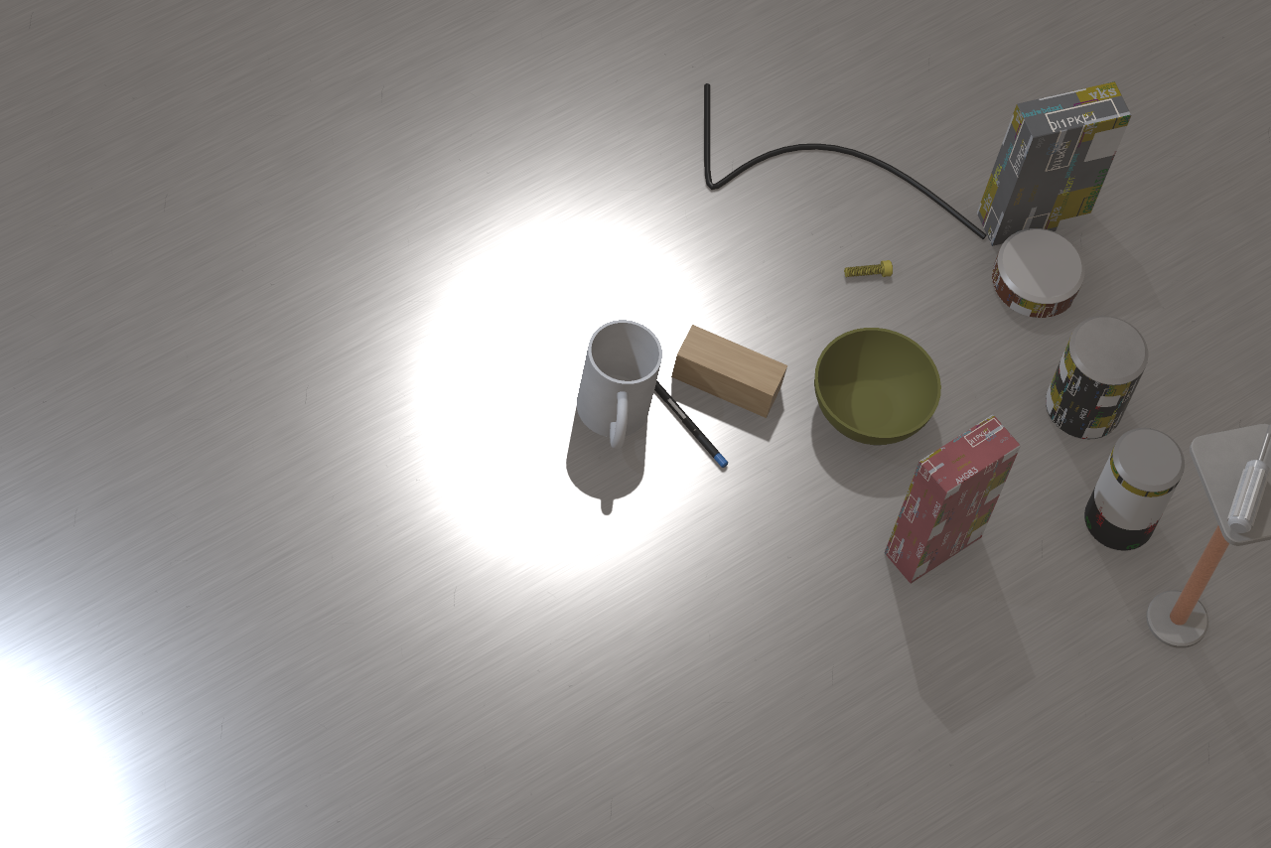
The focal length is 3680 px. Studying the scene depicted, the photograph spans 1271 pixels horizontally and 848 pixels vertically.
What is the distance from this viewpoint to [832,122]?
3.602 metres

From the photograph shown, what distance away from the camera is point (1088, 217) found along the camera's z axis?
356.8 cm

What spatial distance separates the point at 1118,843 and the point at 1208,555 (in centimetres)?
26.7

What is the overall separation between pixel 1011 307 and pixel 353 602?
0.707 m

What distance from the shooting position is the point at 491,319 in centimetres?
344.1

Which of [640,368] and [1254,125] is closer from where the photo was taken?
[640,368]

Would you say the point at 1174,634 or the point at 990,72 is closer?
the point at 1174,634

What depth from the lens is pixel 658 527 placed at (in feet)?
10.997

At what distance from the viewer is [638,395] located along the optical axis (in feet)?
10.942

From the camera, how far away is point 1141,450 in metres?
3.312

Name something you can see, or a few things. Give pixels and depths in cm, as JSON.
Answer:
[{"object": "mug", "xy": [619, 379], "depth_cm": 342.0}, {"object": "bolt", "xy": [870, 269], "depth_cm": 350.7}]

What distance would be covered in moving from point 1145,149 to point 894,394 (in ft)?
1.317

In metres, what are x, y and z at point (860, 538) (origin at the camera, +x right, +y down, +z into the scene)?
(0.206, 0.105, 3.372)

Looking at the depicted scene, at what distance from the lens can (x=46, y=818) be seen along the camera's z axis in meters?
3.138

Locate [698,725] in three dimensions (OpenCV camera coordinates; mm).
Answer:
(56, 267, 3257)

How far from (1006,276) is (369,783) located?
798mm

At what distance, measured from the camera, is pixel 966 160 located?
3.599 meters
